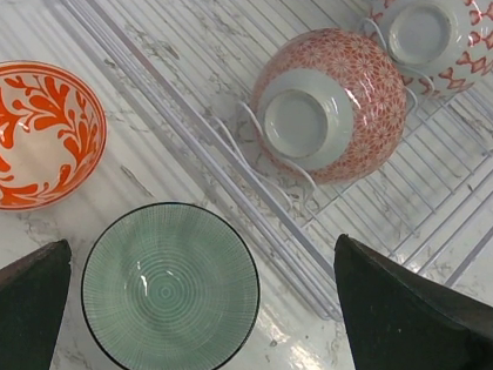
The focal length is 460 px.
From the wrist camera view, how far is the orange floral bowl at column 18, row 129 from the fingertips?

0.260 metres.

